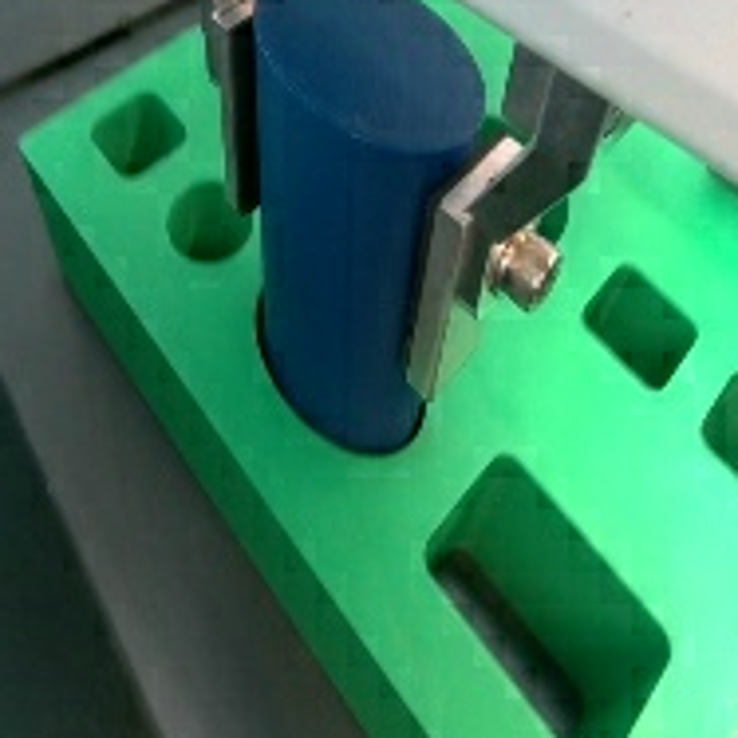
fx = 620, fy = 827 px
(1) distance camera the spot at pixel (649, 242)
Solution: 21.1cm
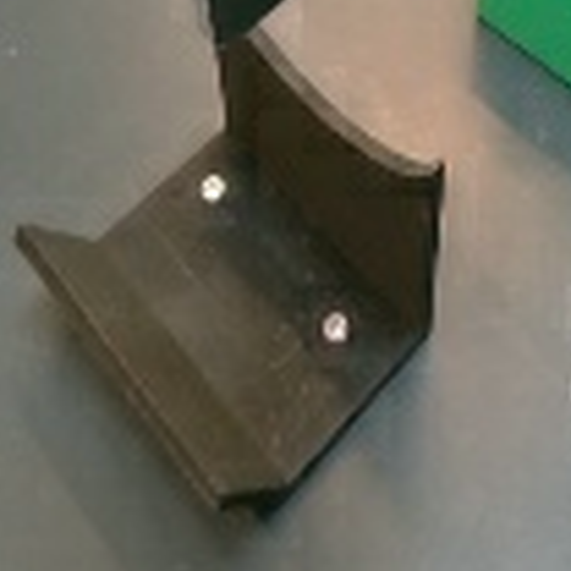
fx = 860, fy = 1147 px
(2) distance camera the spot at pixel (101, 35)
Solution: 43.7cm
